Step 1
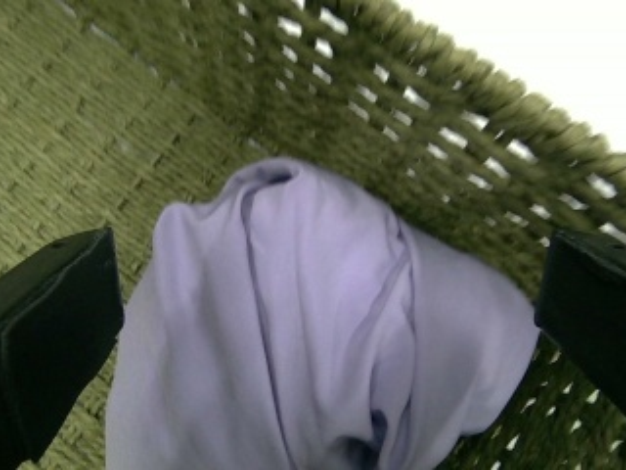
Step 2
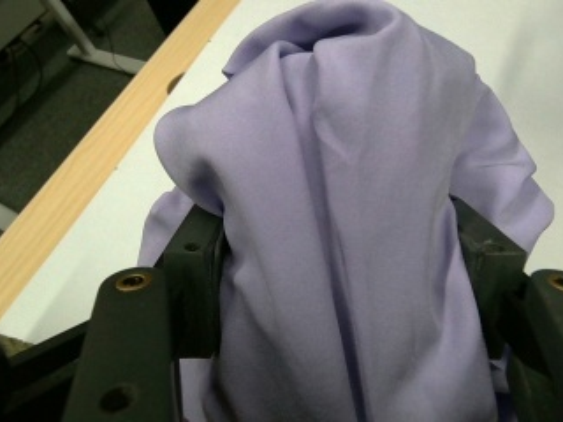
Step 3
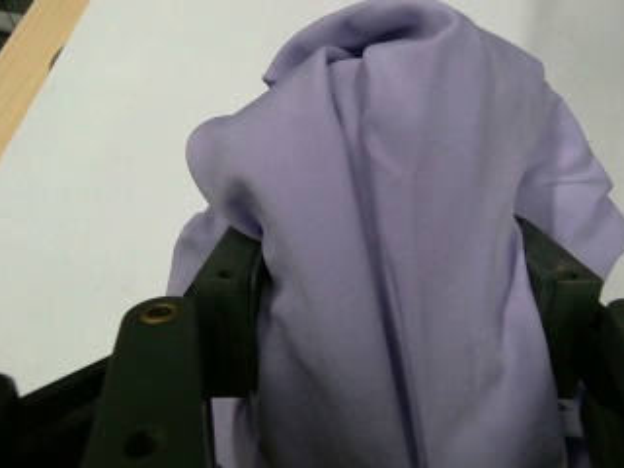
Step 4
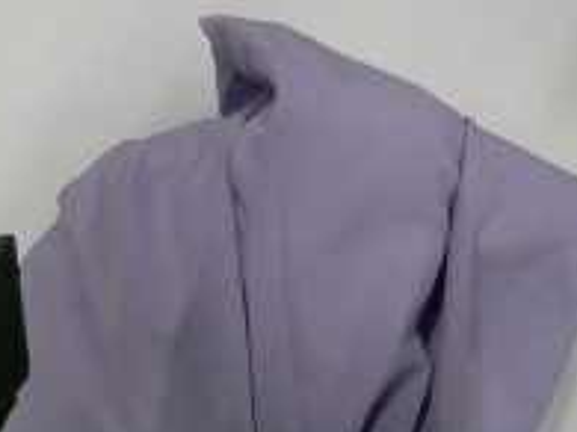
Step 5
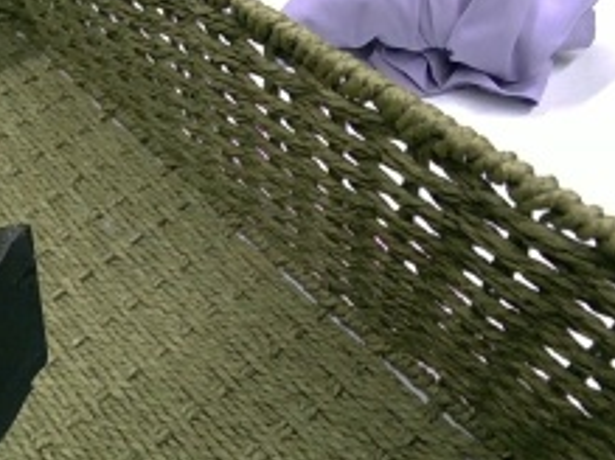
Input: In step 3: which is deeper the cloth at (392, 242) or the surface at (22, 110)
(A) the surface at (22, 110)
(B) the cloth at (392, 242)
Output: A
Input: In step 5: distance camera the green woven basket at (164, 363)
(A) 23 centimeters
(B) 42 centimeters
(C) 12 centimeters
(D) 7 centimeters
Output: A
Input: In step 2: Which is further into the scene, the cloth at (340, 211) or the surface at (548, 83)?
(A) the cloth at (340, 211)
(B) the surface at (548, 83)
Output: B
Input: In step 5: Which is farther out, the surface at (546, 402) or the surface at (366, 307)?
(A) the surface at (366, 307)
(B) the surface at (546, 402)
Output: A
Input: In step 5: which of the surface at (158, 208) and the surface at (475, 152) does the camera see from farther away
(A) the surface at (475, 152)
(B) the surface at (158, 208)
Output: B
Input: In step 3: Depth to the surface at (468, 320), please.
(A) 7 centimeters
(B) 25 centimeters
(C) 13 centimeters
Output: A
